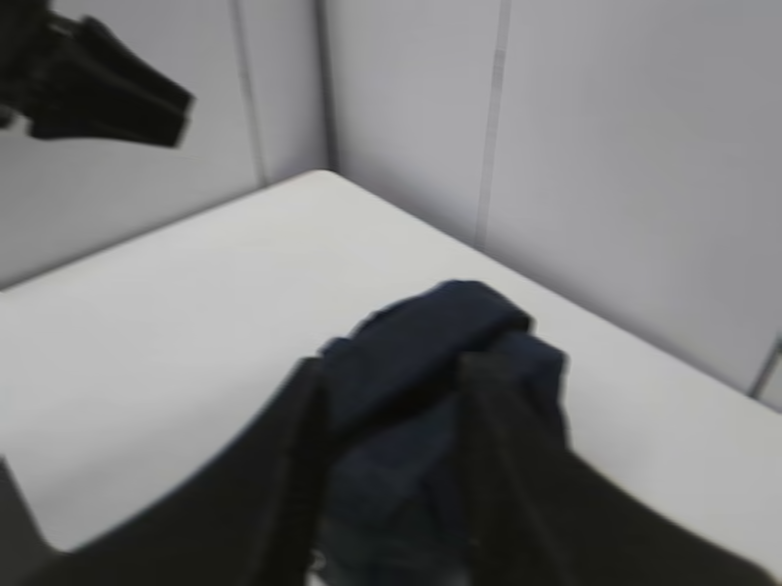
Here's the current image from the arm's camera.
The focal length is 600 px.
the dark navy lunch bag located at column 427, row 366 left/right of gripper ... Right
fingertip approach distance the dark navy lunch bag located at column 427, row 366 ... 9 in
